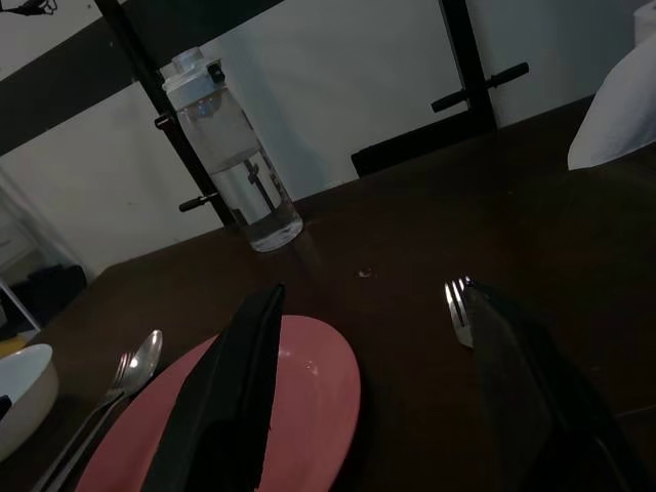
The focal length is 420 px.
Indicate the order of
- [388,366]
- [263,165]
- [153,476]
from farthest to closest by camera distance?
[263,165] → [388,366] → [153,476]

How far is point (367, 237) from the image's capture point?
429 millimetres

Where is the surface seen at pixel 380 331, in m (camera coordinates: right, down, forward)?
(0.036, 0.064, 0.289)

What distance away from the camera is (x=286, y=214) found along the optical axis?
50.1cm

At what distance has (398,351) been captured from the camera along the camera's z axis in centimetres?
26.5

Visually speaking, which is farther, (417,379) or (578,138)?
(578,138)

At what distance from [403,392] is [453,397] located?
29mm

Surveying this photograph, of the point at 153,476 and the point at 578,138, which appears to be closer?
the point at 153,476

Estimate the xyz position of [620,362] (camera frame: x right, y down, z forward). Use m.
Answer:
(0.135, 0.057, 0.194)

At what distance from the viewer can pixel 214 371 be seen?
0.073 m

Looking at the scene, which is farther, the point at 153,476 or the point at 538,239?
the point at 538,239

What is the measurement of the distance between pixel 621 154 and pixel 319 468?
341mm

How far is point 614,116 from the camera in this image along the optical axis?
0.347 metres

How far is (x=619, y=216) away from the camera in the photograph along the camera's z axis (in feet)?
0.938

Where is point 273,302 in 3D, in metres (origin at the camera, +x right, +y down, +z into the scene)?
(-0.012, 0.014, 0.095)

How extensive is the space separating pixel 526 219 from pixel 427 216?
99 mm

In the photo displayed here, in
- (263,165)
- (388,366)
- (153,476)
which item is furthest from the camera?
(263,165)

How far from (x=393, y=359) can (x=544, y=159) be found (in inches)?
10.64

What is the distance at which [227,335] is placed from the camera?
81 mm

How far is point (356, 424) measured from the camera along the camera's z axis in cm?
21.4

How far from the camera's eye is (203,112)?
438 millimetres

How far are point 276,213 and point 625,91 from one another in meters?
0.348

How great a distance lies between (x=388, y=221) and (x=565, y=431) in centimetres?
37.7
